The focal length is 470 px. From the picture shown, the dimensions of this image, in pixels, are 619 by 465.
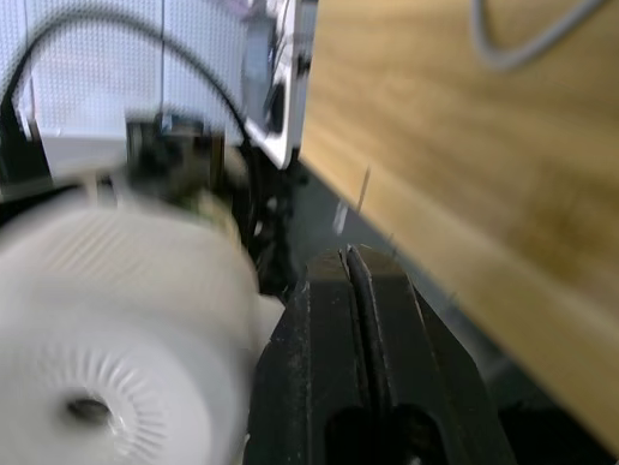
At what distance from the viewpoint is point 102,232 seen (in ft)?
0.28

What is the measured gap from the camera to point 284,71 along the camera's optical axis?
2.997 feet

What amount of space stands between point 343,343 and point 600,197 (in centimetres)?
21.8

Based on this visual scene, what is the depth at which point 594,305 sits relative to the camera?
0.779 feet

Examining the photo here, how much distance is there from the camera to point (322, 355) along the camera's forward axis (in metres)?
0.07

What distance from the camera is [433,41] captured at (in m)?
0.37

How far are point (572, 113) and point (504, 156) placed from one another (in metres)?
0.06

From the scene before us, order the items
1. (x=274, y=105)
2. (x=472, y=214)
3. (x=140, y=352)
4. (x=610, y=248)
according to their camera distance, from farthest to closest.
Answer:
(x=274, y=105) → (x=472, y=214) → (x=610, y=248) → (x=140, y=352)

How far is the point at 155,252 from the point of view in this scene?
8.6 cm

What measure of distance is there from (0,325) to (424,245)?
0.34m

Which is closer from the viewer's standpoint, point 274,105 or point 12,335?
point 12,335

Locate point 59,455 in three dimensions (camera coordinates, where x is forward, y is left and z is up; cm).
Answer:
(8.2, 4.4, -3.9)

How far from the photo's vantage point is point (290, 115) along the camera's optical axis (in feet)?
3.04

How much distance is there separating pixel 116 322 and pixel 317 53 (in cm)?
62.7

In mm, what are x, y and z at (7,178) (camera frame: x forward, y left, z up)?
(194, 128, 23)

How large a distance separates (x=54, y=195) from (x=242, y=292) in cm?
16.0

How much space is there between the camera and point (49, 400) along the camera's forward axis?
3.08 inches

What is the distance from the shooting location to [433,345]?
0.219 feet

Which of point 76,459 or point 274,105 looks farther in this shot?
point 274,105

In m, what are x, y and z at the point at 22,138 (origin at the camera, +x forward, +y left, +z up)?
(0.198, 0.124, 0.040)

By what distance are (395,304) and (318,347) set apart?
0.01 meters

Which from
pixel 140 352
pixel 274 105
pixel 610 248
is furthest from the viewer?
pixel 274 105

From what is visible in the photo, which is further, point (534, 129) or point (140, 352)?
point (534, 129)
